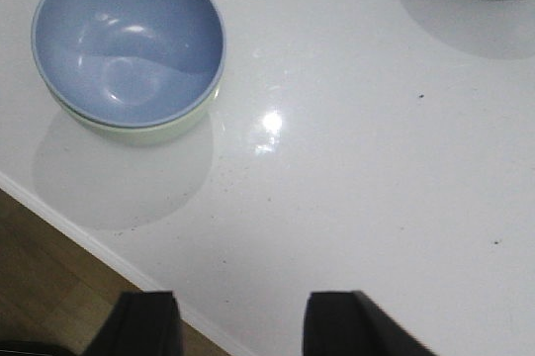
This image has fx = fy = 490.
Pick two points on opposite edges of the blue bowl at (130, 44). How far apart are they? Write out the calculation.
True size ≈ 13.2 cm
Edges: (33, 49), (223, 49)
Size in pixels = 223 − 33 = 190 px
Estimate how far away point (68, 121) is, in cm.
40.2
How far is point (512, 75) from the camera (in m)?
0.44
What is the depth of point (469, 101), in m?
0.42
